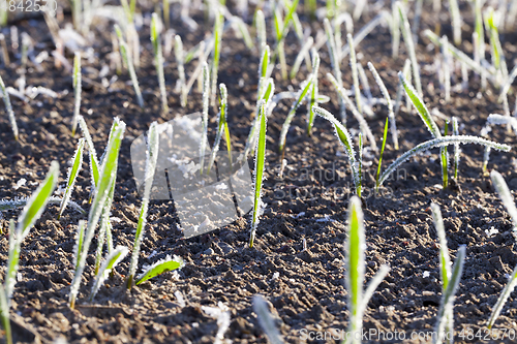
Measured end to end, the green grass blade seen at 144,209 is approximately 8 cm.
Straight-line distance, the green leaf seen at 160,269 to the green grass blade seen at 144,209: 3 cm.
